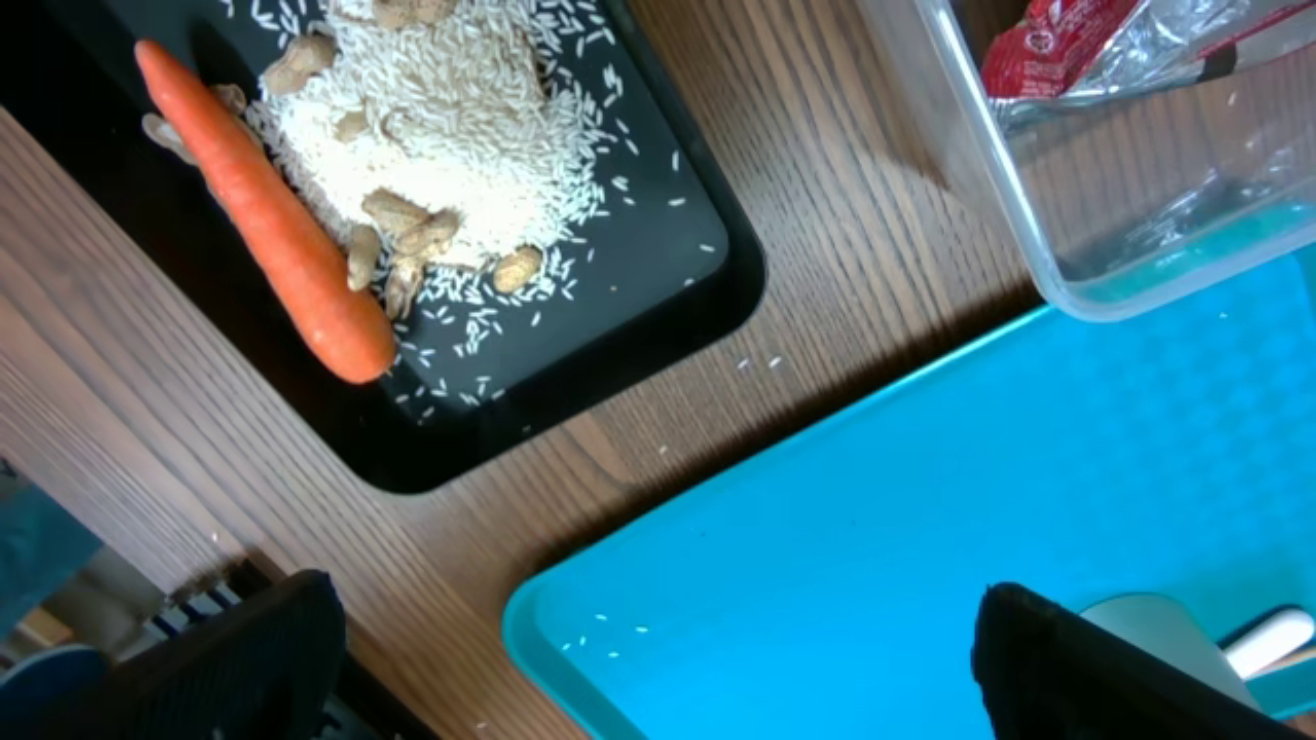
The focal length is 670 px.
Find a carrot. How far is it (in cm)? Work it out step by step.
Pixel: (268, 206)
Opposite edges: (235, 226), (289, 188)
Apparent span = sqrt((289 - 235)^2 + (226 - 188)^2) = 66 px
Real span ≈ 2.4 cm
Distance from the camera = focal length * real span / apparent span = 670 * 2.4 / 66 = 24.4 cm
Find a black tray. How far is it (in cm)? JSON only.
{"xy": [617, 309], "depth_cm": 28.2}
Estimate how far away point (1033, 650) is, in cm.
8.2
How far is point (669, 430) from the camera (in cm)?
30.9
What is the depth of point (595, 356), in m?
0.29
